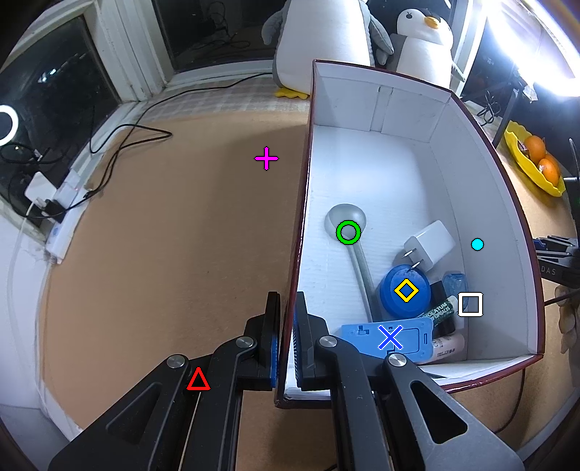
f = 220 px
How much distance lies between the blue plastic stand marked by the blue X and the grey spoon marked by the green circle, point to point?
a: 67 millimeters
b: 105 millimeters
b
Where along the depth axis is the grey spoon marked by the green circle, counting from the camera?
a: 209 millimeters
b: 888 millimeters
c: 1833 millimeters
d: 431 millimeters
a
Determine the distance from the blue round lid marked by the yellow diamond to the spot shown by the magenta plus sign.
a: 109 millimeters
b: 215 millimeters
b
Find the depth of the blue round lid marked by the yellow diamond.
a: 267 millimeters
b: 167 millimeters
b
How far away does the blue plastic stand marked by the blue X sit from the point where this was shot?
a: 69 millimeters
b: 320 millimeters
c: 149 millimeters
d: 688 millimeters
c
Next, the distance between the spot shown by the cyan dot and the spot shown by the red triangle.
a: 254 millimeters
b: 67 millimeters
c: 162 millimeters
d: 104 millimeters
a
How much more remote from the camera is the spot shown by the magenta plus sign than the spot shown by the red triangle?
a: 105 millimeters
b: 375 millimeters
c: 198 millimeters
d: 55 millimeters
c
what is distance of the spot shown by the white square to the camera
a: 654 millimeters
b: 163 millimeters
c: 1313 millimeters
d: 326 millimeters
b
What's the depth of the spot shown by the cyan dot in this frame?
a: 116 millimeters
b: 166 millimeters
b
